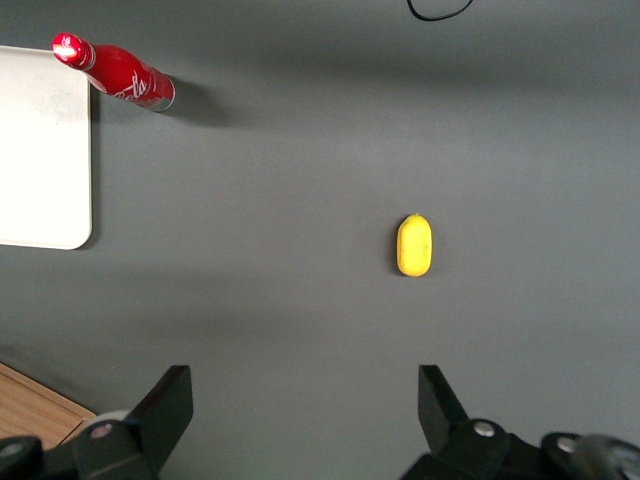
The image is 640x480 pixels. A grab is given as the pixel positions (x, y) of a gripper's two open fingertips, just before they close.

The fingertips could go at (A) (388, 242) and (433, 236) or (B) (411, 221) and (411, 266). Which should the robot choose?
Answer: A

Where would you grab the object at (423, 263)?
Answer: [[388, 244], [433, 243]]

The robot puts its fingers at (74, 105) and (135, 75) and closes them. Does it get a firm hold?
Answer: No

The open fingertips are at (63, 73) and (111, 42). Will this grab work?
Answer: Yes

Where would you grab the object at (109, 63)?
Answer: [[87, 88], [107, 41]]

